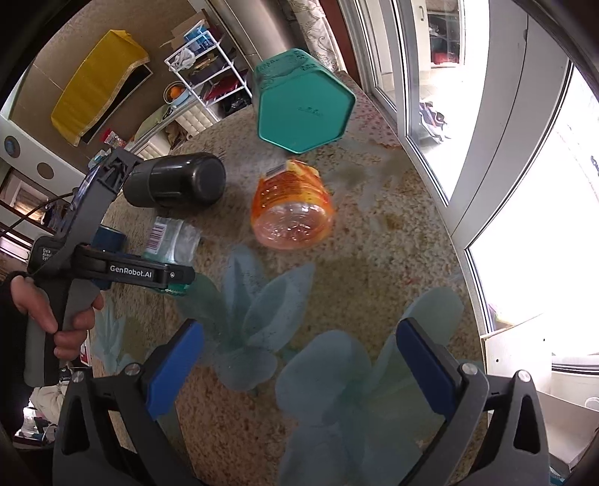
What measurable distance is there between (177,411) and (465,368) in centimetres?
30.0

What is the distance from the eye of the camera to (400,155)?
0.21 meters

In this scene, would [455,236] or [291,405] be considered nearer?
[291,405]

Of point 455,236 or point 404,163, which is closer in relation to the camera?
point 404,163

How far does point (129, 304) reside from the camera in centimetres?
28.9

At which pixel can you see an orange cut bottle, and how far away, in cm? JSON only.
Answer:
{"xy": [292, 206], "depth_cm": 16.1}

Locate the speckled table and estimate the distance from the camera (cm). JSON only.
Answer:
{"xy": [374, 262], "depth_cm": 18.9}

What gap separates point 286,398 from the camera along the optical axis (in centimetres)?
17.6

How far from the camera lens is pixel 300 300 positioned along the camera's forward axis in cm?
20.1

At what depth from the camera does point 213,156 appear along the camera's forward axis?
239 mm

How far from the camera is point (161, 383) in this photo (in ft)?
0.21

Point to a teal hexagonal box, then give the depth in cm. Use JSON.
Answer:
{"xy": [303, 108], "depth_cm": 19.5}

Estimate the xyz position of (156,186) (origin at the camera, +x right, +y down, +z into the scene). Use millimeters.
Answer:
(-181, -85, 238)

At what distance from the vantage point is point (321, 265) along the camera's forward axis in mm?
205

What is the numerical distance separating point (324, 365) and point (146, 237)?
33.4 centimetres

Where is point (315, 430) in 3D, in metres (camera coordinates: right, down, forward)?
(0.012, 0.154, 0.158)

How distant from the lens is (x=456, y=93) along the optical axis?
0.97m

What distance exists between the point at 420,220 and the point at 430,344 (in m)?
0.14

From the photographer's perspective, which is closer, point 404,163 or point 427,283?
point 427,283

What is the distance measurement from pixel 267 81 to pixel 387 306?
23.0 centimetres
